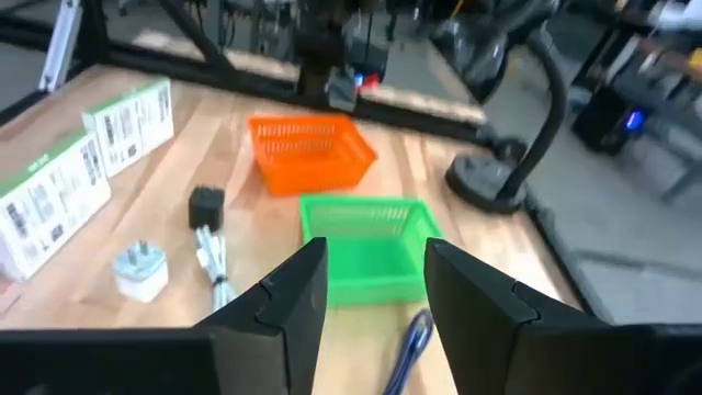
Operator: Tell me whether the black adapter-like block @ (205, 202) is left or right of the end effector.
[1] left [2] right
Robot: 1
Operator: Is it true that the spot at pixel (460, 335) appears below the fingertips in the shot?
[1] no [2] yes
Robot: 2
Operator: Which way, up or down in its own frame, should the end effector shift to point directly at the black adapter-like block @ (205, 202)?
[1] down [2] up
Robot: 1
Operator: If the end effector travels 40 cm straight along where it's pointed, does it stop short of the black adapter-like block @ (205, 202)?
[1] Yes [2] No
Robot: 2
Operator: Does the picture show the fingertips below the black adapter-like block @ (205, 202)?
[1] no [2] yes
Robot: 2
